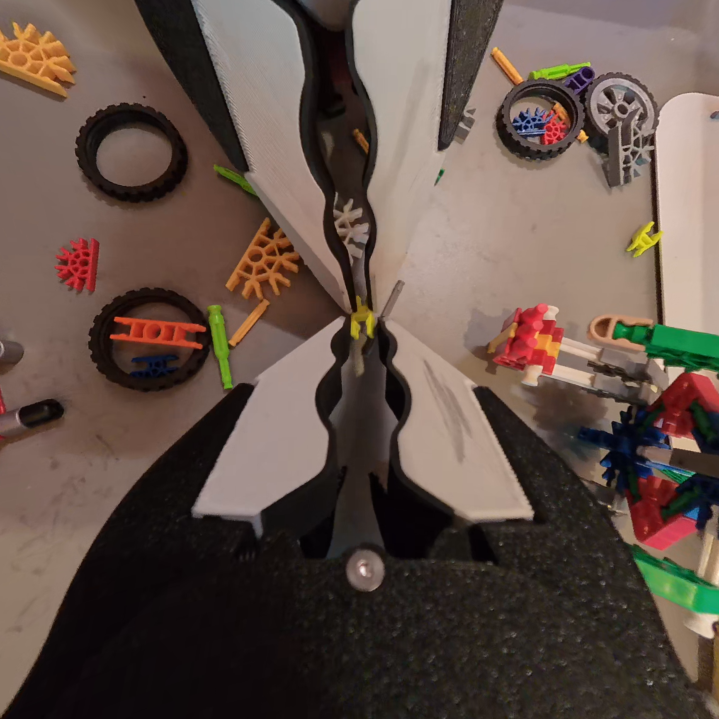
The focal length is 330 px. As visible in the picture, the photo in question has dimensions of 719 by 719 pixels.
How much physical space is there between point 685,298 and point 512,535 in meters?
0.20

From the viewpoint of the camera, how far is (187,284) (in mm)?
154

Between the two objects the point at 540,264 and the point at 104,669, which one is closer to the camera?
the point at 104,669

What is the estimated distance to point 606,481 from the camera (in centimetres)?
16.2

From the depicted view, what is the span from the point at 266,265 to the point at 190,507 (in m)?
0.11

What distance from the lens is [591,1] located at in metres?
0.19

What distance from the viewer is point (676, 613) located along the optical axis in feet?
0.51

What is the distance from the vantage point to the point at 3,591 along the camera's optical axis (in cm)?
13.4

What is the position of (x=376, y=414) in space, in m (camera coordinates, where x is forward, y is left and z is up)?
(0.155, -0.008, -0.025)

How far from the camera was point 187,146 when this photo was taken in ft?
0.53

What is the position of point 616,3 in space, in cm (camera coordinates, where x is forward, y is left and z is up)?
(19.4, -15.4, 21.3)

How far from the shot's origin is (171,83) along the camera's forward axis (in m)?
0.16

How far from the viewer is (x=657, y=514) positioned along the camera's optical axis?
0.11 m

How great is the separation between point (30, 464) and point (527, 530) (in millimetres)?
183

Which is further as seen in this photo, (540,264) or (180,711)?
(540,264)

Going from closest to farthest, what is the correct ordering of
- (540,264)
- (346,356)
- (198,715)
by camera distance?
(198,715) < (346,356) < (540,264)

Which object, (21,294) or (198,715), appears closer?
(198,715)

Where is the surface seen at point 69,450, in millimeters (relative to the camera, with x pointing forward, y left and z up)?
(142, 120, -38)

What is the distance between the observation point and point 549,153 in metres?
0.17

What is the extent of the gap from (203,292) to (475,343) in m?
0.13

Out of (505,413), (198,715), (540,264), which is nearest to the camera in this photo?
(198,715)

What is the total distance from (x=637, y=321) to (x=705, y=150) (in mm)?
181

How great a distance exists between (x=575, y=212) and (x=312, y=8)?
0.15 meters
